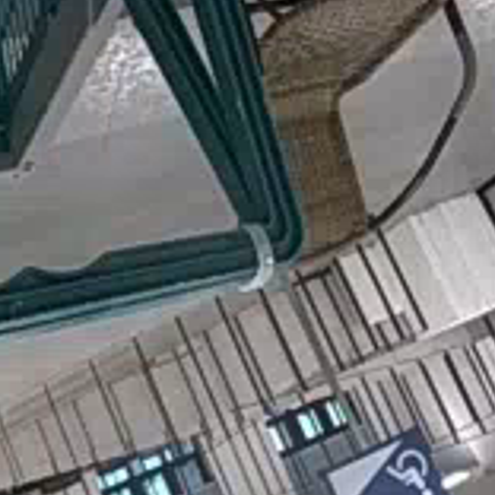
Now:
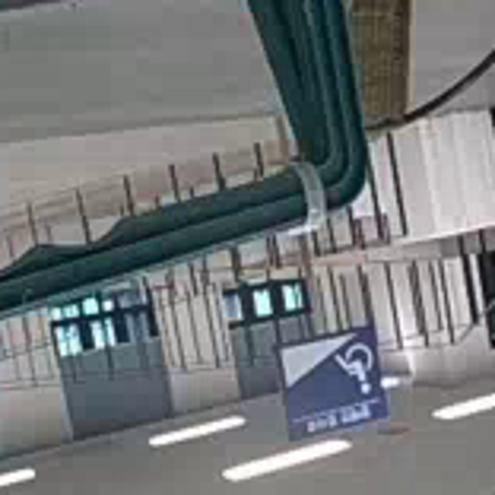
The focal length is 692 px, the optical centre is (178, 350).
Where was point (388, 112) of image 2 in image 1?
[351, 225]
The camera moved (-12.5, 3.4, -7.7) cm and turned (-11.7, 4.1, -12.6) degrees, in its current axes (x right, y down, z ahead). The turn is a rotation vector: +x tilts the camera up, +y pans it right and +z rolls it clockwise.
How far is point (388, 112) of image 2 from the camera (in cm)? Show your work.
Match in image 1: (351, 225)
Lens distortion: small
With the camera's turn undone = (351, 225) rotated by (11.7, -4.1, 12.6) degrees = (347, 114)
Parallax in x = 347 - 388 = -41 px
Pixels from centre = 347 - 178 = 169 px
Depth = (focal length * move right - pixels from centre * move ahead) / parallax = (692 * (-12.5) - 169 * (-7.7)) / (-41) = (-8650 - (-1301.3)) / (-41) = -7348.7 / (-41) = 179.2 cm
